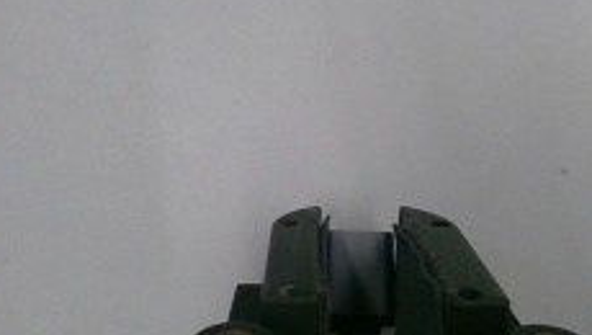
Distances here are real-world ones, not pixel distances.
The spot at [513, 119] and the spot at [96, 145] sit about 0.09 m from each other.
The distance from the camera to the spot at [567, 143] exceeds that to the spot at [369, 318] by 0.04 m.
In this image, the depth of the spot at [490, 318] is roughly 0.07 m.
Between the spot at [96, 145] and the spot at [495, 302], the one more in the foreground is the spot at [495, 302].
A straight line from the spot at [567, 143] to the spot at [369, 318] would be 0.07 m long.
The spot at [27, 57] lies at roughly 0.13 m from the camera.
Straight-line distance, the spot at [27, 57] to the spot at [490, 318]: 0.11 m.
